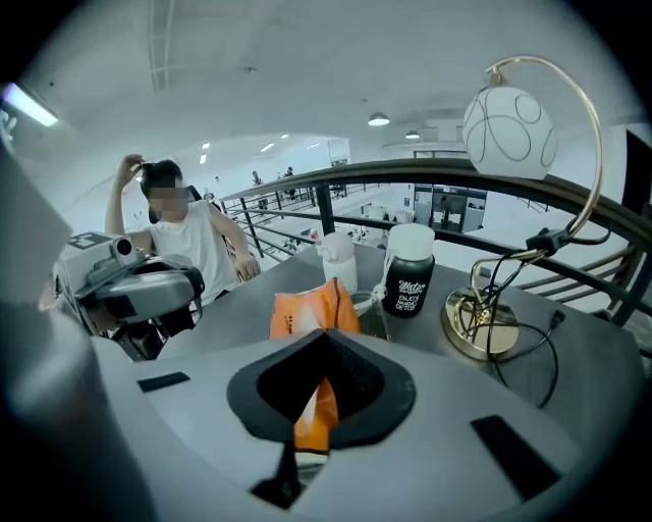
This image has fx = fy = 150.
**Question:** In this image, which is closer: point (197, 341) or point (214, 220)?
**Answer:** point (197, 341)

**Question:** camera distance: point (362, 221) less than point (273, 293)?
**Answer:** No.

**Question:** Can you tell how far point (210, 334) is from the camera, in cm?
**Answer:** 29.8

